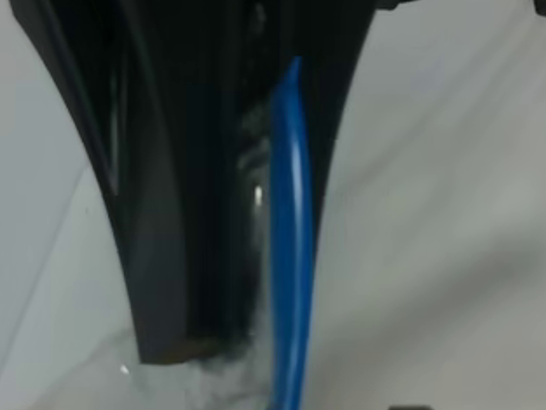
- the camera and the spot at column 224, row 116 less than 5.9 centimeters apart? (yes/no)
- no
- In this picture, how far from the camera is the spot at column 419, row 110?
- I'd estimate 36.3 centimeters.
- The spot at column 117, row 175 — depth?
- That's 15.6 centimeters.
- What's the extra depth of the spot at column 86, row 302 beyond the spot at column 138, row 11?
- Depth difference is 35.7 centimeters.
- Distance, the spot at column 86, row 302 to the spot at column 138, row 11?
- 37.0 centimeters
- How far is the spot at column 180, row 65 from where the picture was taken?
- Close to 13.8 centimeters.
